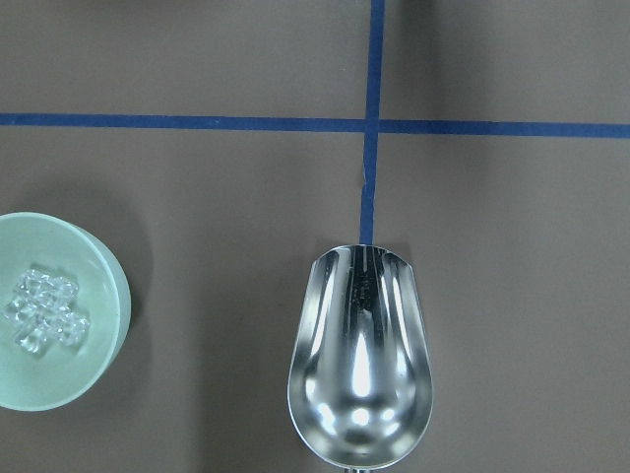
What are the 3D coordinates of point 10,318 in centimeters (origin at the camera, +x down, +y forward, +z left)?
(6.5, 35.3, 23.8)

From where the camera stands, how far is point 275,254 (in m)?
0.350

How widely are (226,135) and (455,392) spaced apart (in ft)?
0.855

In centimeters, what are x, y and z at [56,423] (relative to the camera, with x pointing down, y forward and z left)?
(15.3, 36.9, 21.1)

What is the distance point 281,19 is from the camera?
0.346 metres

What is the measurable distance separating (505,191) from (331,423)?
206 mm

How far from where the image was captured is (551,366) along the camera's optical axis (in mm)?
333

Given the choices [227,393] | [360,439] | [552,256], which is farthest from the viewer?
[227,393]

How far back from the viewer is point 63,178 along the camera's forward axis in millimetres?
364

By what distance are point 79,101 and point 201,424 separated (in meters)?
0.273

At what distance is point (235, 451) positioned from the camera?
35.5 cm

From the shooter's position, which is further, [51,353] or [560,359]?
[51,353]

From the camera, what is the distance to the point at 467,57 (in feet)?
1.099

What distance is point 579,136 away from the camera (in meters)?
0.328

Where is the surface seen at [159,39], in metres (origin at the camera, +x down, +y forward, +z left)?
(-0.152, 0.355, 0.122)

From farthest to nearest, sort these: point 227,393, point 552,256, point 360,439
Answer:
1. point 227,393
2. point 552,256
3. point 360,439

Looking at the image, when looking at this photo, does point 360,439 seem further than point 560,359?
No

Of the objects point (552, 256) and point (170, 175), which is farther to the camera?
point (170, 175)

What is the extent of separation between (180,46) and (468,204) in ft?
0.823

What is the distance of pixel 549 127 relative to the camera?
330mm

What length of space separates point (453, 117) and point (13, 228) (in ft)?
1.113

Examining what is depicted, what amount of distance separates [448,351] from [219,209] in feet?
0.672

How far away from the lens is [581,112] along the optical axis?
1.078ft
